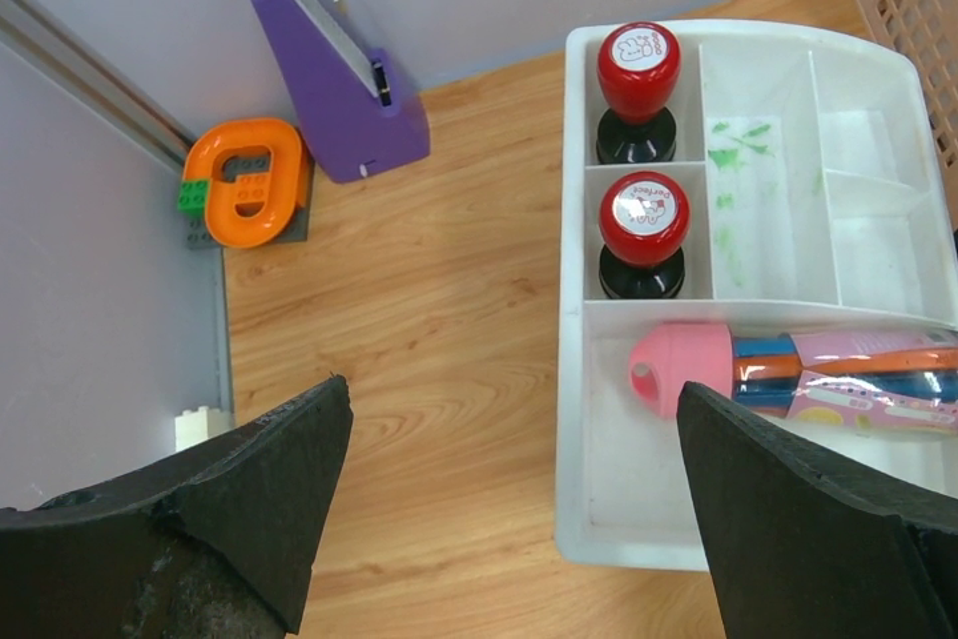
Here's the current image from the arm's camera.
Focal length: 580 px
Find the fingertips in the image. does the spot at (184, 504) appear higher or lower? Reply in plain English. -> In the image, the spot at (184, 504) appears lower than the fingertips.
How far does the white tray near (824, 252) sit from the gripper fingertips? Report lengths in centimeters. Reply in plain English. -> The separation between the fingertips and the white tray near (824, 252) measures 18.6 centimeters.
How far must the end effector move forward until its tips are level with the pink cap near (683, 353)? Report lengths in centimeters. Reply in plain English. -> The gripper's remaining advance to be level with the pink cap near (683, 353) is 5.8 centimeters.
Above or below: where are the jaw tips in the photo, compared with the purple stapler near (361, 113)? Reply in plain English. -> The jaw tips appear below the purple stapler near (361, 113) in the photo.
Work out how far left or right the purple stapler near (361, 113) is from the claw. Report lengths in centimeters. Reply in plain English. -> The sideways correction needed to align the end effector with the purple stapler near (361, 113) is 13.9 centimeters left.
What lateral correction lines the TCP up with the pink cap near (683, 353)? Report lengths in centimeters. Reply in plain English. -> To be in line with the pink cap near (683, 353), the fingertips should slide 6.8 centimeters right.
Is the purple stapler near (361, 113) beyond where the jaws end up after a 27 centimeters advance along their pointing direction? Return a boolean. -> True
